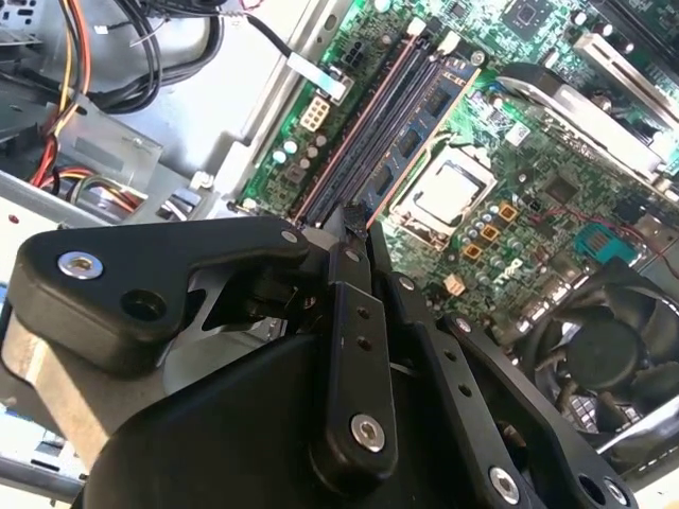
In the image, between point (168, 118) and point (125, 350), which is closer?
point (125, 350)

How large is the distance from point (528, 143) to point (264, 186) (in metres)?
0.179

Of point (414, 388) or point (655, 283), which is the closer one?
point (414, 388)

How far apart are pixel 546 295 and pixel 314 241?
272 mm

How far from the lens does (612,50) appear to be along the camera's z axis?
0.237m

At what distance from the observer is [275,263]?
10.5 centimetres

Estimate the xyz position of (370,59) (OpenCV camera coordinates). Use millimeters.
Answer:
(19, -115, 247)

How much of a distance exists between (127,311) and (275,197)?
0.761 ft

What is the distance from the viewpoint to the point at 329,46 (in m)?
0.248

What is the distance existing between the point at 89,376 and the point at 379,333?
2.11 inches

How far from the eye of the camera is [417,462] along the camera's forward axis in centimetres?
7.1

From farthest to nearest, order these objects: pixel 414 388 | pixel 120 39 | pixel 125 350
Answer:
pixel 120 39 → pixel 414 388 → pixel 125 350

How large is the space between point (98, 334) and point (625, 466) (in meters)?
0.264

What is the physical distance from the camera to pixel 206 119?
282 mm

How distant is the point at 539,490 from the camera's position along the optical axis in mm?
80

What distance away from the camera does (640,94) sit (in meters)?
0.251

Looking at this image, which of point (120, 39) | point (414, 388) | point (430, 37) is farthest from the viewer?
point (120, 39)

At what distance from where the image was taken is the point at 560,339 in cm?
26.9

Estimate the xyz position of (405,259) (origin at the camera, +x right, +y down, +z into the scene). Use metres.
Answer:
(0.051, 0.004, 0.319)

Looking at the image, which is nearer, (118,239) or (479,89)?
(118,239)

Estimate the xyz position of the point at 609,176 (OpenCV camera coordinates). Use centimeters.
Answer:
(18.9, -5.4, 28.9)

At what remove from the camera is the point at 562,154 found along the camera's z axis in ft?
0.923

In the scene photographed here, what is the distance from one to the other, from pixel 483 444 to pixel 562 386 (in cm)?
21.9
